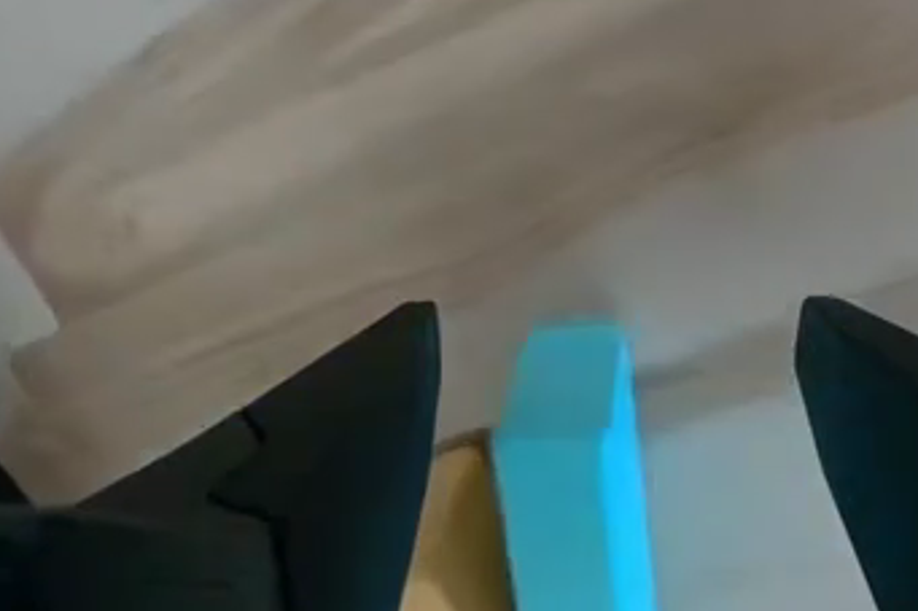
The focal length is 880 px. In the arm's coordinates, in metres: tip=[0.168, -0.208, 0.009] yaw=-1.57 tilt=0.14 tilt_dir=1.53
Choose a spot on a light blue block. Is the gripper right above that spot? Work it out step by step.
Light blue block: at (566, 448)
Going straight down, the gripper lands at: (625, 265)
Gap right in the image: about -0.005 m
Gap up in the image: about -0.011 m
Image right, in the arm's axes = (cos(yaw), sin(yaw)) = (cos(-1.57), sin(-1.57)) = (0.001, -1.000)
Image up, in the arm's axes = (-sin(yaw), cos(yaw)) = (1.000, 0.001)
Move = gap right * image right + gap up * image up = -0.005 * (0.001, -1.000) + (-0.011) * (1.000, 0.001) = (-0.011, 0.005) m
Goal = tip + move = (0.168, -0.208) + (-0.011, 0.005) = (0.157, -0.203) m
Length of the move = sqrt((-0.011)^2 + 0.005^2) = 0.012 m
Lined up (within 0.02 m)? 0.012 < 0.02, so yes
